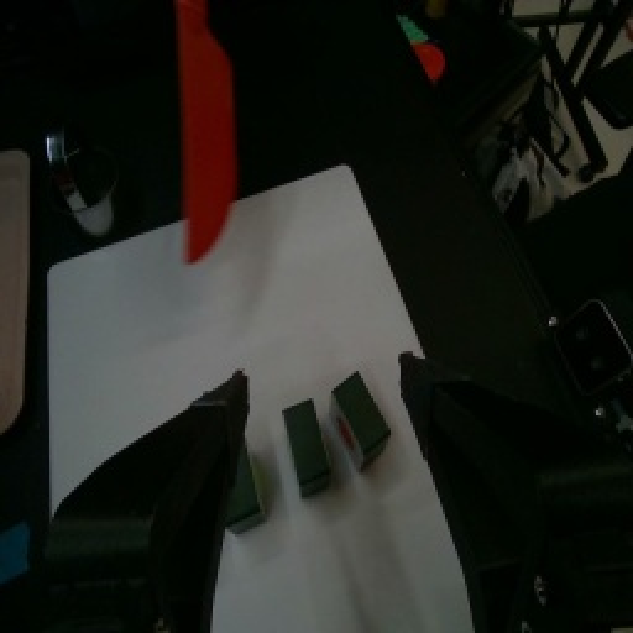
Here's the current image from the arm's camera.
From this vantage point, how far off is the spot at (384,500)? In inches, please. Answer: about 10.2 in
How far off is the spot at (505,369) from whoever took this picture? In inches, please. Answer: about 11.7 in
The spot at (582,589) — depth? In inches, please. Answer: about 2.6 in
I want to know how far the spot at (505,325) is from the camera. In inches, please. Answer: about 12.2 in
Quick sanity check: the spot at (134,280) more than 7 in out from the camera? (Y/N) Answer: Y
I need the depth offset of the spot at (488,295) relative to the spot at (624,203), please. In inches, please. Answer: about -9.1 in
